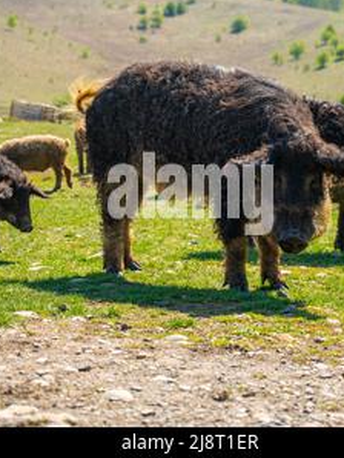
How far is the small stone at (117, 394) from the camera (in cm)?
588.7
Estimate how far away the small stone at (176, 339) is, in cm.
778.9
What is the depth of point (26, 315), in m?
8.676
